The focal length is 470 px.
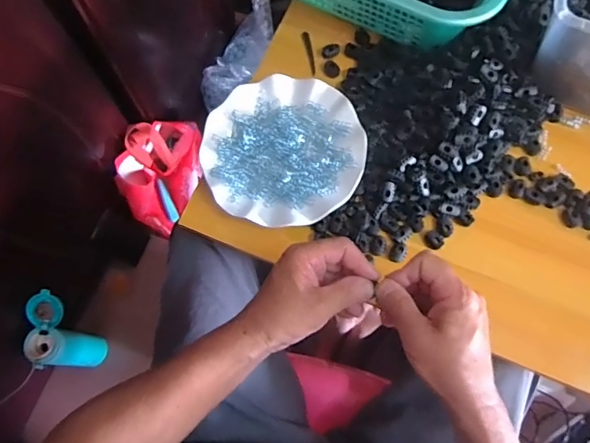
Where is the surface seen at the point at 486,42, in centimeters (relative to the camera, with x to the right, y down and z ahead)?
(21.3, -19.9, 53.7)

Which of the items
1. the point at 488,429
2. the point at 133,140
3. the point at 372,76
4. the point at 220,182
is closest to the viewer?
the point at 488,429

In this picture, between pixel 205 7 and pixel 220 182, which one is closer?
pixel 220 182

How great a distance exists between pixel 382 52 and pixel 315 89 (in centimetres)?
10.2

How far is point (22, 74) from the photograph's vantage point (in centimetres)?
59.5

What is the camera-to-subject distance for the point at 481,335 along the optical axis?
379mm

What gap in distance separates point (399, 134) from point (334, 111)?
8.1 centimetres

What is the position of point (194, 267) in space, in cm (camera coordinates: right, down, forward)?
(-11.9, 5.5, 55.9)

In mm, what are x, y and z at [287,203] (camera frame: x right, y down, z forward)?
(-9, -20, 523)

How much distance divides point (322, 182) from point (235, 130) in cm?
11.9

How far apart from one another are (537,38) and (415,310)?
350mm

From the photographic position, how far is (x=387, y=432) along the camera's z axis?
550mm

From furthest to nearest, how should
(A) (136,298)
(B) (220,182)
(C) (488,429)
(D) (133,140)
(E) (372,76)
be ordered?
(A) (136,298), (D) (133,140), (E) (372,76), (B) (220,182), (C) (488,429)

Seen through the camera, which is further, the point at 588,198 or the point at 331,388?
the point at 331,388

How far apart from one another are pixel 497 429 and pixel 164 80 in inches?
32.05

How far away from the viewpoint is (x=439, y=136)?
522 millimetres

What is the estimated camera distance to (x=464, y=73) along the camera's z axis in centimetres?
53.9

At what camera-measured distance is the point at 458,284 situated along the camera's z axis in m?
0.385

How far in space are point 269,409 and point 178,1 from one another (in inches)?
28.49

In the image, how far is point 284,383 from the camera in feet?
1.998

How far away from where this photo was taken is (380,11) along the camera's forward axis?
57.1cm

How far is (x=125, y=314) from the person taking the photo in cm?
97.4

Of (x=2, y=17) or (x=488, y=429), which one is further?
(x=2, y=17)
